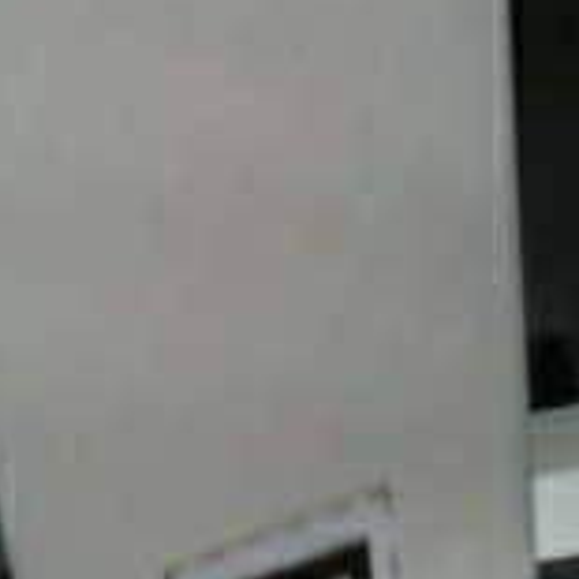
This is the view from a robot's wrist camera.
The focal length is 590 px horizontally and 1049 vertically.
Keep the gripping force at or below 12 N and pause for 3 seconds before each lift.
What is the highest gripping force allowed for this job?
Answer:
The highest gripping force allowed is 12 N.
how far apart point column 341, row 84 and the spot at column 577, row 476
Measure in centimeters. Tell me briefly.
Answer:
Approximately 19.3 cm.
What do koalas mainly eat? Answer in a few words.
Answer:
Eucalyptus leaves
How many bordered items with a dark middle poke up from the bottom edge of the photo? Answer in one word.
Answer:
One
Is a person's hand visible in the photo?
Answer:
No, none is visible.
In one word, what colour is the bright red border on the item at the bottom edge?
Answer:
White
